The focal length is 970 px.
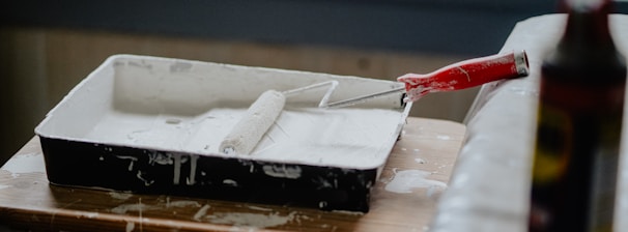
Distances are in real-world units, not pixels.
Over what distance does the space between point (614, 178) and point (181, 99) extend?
902mm

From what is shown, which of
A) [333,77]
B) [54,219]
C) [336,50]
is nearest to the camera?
[54,219]

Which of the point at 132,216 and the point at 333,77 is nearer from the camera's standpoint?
the point at 132,216

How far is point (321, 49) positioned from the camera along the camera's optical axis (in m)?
1.90

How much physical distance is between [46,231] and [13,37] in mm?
911

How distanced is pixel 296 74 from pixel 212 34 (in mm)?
495

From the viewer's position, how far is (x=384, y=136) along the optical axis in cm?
133

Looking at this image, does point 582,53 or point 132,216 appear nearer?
point 582,53

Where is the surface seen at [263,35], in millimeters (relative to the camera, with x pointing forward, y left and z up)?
(1894, 98, 156)

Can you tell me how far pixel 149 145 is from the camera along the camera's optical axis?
1.26 metres

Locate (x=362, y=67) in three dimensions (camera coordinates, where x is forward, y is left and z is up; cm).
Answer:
(193, -10, 10)

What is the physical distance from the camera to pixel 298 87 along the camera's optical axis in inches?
57.1

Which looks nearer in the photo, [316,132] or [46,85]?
[316,132]

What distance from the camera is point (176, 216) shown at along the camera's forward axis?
1.18m

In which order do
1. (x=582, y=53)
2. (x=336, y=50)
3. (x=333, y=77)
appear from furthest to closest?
1. (x=336, y=50)
2. (x=333, y=77)
3. (x=582, y=53)

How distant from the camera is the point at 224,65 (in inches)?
57.7

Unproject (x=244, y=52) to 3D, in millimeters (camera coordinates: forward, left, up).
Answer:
(1950, 140, 128)

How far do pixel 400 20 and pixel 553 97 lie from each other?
1148 millimetres

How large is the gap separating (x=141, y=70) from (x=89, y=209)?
13.8 inches

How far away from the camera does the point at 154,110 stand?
1483 mm

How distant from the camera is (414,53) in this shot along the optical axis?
1.85m

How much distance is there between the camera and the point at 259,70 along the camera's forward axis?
57.2 inches

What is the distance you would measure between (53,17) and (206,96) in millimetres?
595
